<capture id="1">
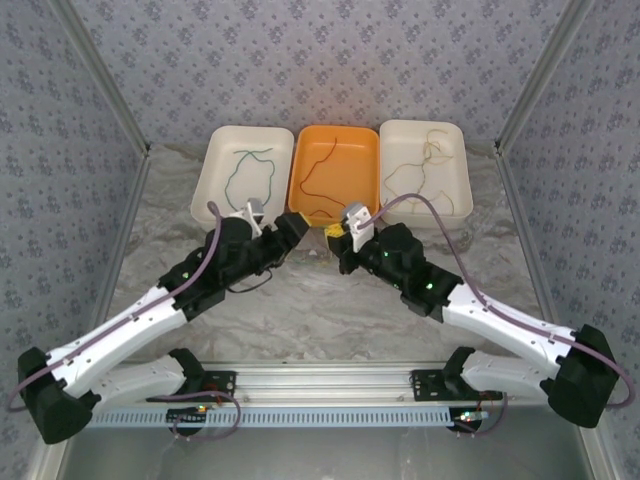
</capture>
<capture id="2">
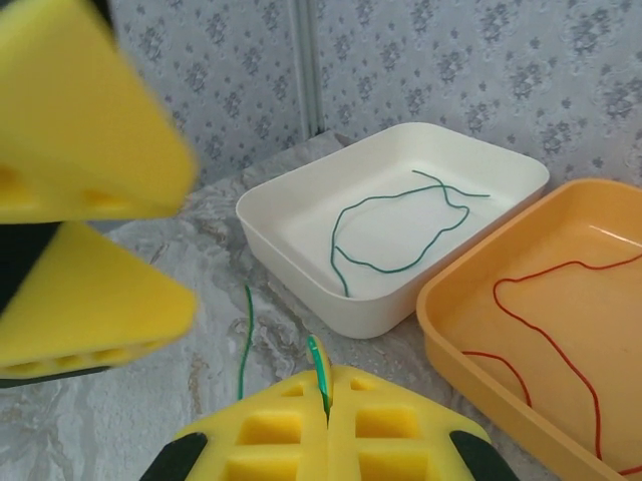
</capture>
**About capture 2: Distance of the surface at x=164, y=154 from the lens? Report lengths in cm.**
Approximately 7 centimeters.

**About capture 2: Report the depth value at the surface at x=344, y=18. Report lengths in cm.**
Approximately 69 centimeters.

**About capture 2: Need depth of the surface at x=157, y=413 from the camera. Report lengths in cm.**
Approximately 37 centimeters.

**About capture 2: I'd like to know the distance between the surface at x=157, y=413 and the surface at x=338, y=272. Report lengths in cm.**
Approximately 25 centimeters.

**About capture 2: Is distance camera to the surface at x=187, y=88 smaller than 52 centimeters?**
No.

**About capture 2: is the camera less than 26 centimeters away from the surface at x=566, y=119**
No.

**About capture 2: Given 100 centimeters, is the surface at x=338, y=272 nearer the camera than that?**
Yes.

